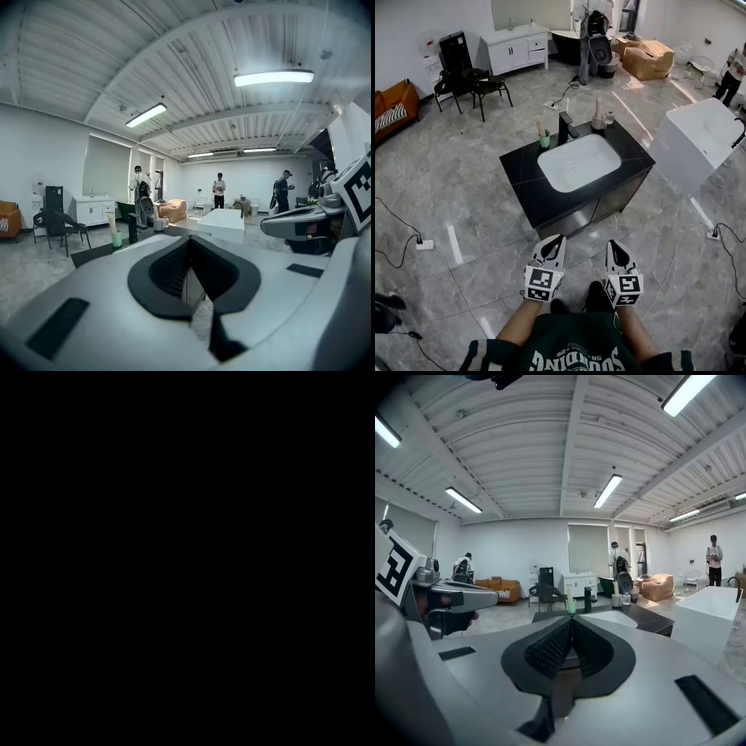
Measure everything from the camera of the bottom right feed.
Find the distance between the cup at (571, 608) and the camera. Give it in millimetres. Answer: 753mm.
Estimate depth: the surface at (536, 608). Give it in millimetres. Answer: 2746mm.
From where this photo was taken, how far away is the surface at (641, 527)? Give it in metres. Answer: 3.797m.
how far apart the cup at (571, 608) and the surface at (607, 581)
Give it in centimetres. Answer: 269.6cm.
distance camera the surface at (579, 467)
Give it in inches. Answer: 65.7in.
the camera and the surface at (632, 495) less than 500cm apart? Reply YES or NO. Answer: YES.
